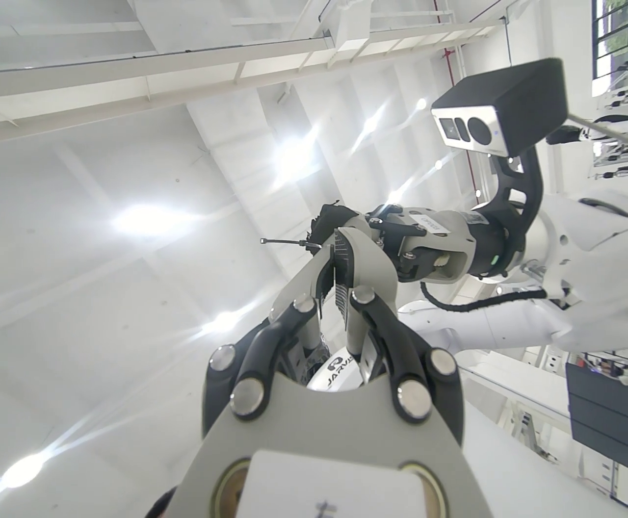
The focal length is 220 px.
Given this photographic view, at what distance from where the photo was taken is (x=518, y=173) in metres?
0.16

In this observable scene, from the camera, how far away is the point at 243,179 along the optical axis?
7.889 feet

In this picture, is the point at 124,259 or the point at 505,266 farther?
the point at 124,259

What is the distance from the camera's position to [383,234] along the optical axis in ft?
0.59

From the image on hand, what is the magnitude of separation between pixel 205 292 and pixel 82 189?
138.0 centimetres

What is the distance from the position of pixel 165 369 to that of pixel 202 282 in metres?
0.93

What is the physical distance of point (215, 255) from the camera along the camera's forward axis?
251.1 cm

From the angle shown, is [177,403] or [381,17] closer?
[177,403]

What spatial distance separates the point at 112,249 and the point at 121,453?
2.01 metres

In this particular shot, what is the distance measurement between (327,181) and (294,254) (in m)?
1.15

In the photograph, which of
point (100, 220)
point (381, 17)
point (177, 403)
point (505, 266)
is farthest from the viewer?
point (381, 17)

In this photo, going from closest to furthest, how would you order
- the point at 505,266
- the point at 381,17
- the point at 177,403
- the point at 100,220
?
the point at 505,266, the point at 100,220, the point at 177,403, the point at 381,17

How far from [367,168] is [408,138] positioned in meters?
1.18

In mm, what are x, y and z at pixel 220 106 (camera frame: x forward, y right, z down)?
(2200, -1139, -1374)

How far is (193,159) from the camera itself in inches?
91.67

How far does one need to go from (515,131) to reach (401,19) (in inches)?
177.13

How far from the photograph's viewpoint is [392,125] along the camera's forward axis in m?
3.75

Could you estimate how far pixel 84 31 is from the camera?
170.5 cm

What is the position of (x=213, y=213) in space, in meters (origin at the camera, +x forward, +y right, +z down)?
(2.419, -1.332, -0.326)

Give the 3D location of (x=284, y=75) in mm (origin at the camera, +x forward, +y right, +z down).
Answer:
(2398, -535, -1832)

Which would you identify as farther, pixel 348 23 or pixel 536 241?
pixel 348 23

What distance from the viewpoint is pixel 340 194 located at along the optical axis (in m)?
3.22

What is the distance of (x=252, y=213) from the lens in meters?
2.51
